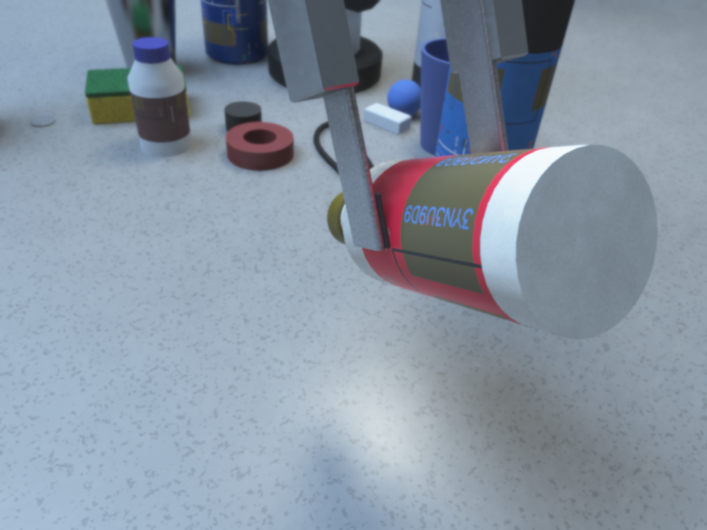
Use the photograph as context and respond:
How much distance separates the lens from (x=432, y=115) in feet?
1.826

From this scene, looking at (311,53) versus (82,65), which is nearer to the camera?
(311,53)

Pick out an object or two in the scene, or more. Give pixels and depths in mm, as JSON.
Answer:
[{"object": "cap", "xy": [241, 113], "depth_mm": 583}]

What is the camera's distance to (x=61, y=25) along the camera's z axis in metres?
0.823

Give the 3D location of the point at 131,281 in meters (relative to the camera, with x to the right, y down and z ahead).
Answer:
(-0.157, 0.012, 0.409)

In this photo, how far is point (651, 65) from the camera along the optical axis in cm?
83.9

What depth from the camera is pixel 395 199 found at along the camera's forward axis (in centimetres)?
21.5

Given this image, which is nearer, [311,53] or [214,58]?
[311,53]

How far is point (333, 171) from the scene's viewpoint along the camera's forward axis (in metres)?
0.547

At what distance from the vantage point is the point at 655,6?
1.110 metres

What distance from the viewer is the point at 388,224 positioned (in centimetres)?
21.7

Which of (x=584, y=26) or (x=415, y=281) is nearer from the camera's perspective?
(x=415, y=281)

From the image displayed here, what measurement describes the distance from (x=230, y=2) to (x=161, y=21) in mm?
90

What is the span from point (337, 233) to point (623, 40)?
0.843 metres

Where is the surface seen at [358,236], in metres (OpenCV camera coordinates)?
(0.002, -0.011, 0.227)

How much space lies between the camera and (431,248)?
0.630 ft

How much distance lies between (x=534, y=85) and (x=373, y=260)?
0.236 meters

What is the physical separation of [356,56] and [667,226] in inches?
15.58
